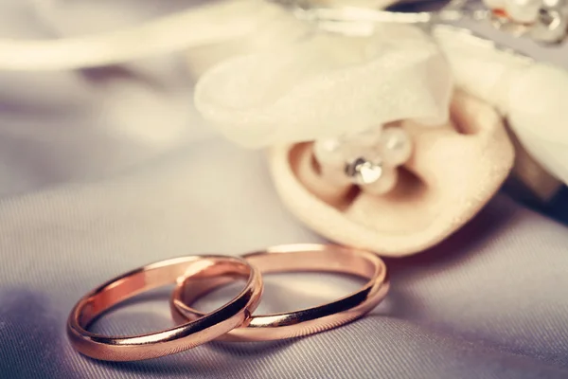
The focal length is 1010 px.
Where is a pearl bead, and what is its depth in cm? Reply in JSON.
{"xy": [395, 146], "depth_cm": 10.6}
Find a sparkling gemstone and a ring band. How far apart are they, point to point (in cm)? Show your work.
Sparkling gemstone: pixel (363, 171), depth ≈ 10.8 cm
Ring band: pixel (301, 316), depth ≈ 9.7 cm
Offset across the image ≈ 1.6 cm
Depth offset = 10.8 - 9.7 = 1.1 cm
Total distance = sqrt(offset across the image^2 + depth offset^2) = sqrt(1.6^2 + 1.1^2) = 1.9 cm
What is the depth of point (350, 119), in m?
0.102
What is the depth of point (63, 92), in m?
0.130
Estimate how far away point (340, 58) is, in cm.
11.0
